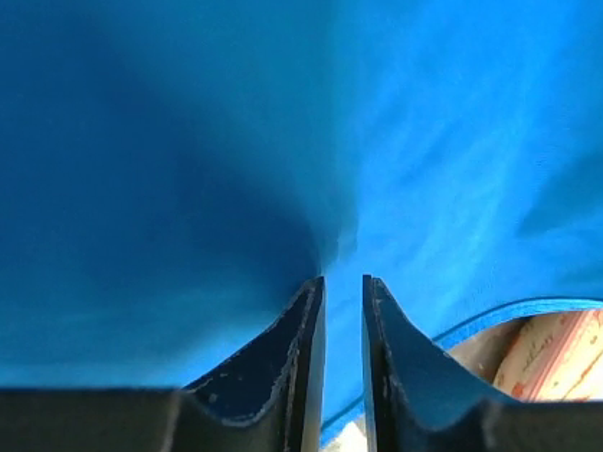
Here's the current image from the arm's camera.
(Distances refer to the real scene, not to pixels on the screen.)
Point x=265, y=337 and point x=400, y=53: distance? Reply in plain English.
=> Close to 7 centimeters.
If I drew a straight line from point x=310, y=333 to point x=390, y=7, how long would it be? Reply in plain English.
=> ~7 centimeters
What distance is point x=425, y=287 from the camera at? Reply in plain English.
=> The depth is 20 centimeters.
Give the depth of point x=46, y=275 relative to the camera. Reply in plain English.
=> Roughly 11 centimeters from the viewpoint.
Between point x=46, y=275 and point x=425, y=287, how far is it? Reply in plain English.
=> It's about 13 centimeters.
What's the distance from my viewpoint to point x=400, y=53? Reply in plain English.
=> Maybe 12 centimeters.
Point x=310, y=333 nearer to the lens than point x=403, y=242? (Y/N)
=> Y
